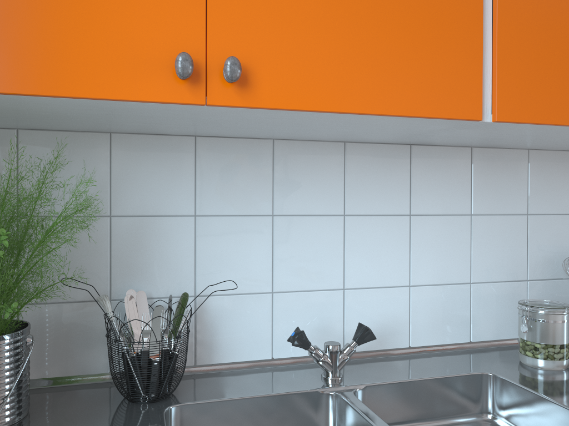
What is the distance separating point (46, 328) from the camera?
1.05 m

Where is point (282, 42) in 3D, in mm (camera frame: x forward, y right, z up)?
(815, 21, 274)

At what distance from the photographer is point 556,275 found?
4.64 ft

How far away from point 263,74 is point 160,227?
47 cm

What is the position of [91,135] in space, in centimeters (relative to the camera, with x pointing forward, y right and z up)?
(107, -39, 16)

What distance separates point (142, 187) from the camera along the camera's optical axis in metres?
1.10

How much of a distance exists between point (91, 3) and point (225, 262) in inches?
24.7

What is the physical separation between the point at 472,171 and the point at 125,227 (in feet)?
3.00

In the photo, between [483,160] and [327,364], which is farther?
[483,160]

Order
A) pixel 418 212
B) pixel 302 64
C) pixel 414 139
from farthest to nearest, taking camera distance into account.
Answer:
pixel 418 212, pixel 414 139, pixel 302 64

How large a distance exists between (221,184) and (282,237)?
196 millimetres

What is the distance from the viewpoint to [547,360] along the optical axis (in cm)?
116

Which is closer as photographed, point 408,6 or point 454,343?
point 408,6

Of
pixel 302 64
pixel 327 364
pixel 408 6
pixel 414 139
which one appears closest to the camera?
pixel 302 64

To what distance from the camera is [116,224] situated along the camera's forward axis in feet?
3.58

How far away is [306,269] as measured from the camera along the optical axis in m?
1.21

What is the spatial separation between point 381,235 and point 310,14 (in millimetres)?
630

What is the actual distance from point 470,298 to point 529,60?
664 millimetres

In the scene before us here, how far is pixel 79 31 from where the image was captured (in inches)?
28.8

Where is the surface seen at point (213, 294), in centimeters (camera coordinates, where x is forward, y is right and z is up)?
(115, -13, -20)

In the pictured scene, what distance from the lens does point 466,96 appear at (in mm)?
912

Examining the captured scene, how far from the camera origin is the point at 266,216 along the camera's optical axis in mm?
1185
